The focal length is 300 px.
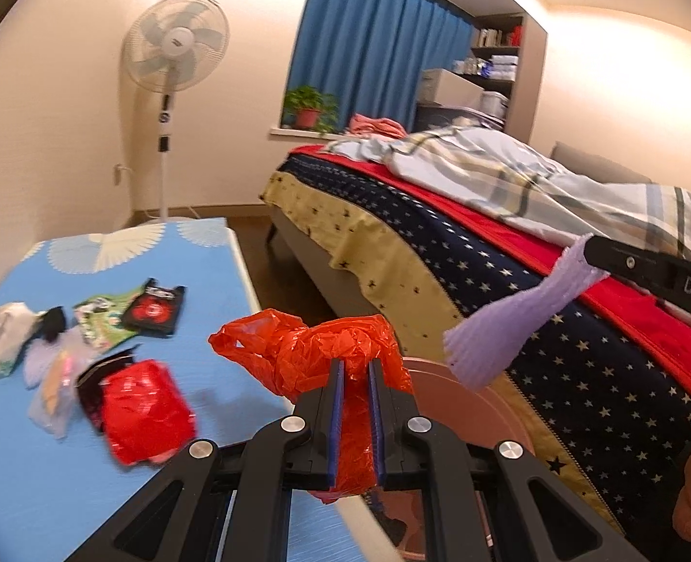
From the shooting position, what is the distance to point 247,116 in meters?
1.295

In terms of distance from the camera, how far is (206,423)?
199 mm

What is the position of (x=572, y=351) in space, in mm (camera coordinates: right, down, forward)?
(227, 68, 229)

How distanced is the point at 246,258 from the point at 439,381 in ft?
3.340

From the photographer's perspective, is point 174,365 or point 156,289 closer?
point 174,365

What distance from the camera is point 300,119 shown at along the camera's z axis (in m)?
1.646

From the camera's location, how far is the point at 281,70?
1.238 m

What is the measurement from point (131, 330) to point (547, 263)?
1.570ft

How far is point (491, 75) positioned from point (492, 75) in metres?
0.015

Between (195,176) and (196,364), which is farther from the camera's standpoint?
(195,176)

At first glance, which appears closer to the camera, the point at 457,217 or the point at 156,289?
the point at 156,289

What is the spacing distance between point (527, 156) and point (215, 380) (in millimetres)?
763

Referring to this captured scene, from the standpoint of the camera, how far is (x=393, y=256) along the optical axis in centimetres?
48.4

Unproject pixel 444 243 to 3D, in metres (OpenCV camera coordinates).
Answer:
(0.128, -0.050, 0.372)

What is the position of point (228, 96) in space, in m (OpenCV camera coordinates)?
(-0.585, -0.912, 1.191)

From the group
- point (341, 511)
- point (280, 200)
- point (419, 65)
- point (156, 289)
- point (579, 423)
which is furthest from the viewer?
point (419, 65)

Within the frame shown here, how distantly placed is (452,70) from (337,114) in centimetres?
132.3

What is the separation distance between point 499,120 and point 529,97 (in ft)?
1.458

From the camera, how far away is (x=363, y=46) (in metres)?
1.832

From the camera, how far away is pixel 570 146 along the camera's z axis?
1814 millimetres

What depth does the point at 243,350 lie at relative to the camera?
18.1cm

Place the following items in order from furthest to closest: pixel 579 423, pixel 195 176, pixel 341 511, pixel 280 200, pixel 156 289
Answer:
1. pixel 195 176
2. pixel 280 200
3. pixel 156 289
4. pixel 579 423
5. pixel 341 511

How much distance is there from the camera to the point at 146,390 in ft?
0.567
